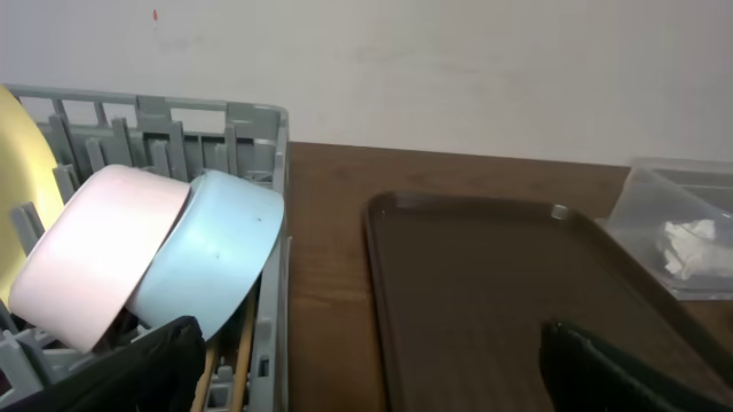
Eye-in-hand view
* **sensor-to-point (438, 40) distance:** 21.2 inches.
* **estimated depth of point (236, 234):** 8.2 inches.
* **point (71, 44) z-depth:** 19.1 inches.
* **closer: point (148, 259) or point (696, 71):** Point (148, 259).
* **closer to viewer point (97, 323) vs point (691, 337):** Point (97, 323).
* **3D dist point (438, 40) to point (148, 259):** 19.3 inches.
